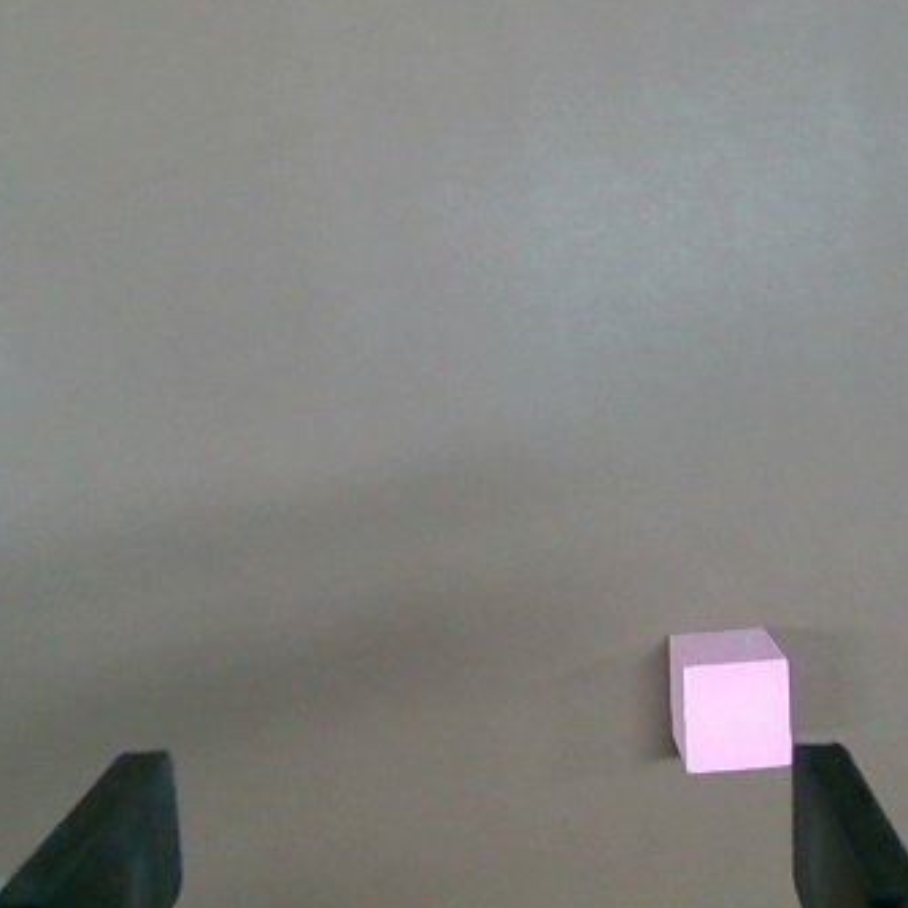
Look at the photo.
> What does the pink cube measure across?
about 66 millimeters
> How far is the pink cube from where the picture was taken?
about 583 millimeters
